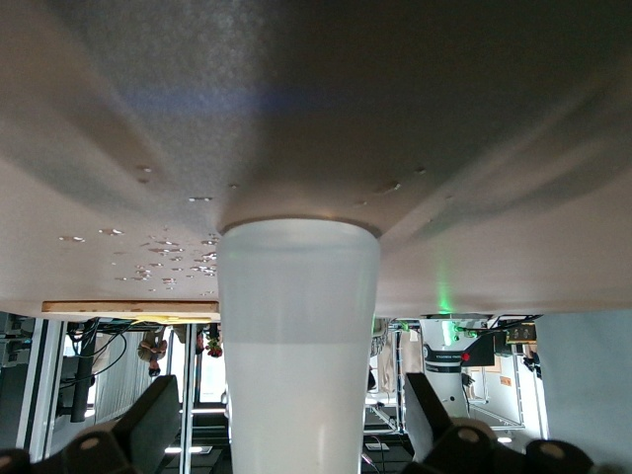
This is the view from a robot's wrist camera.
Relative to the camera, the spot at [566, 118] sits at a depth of 0.075 meters.
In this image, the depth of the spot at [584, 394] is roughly 1.631 meters.
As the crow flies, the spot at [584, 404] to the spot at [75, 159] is 2.081 meters.
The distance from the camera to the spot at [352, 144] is 0.085 meters.
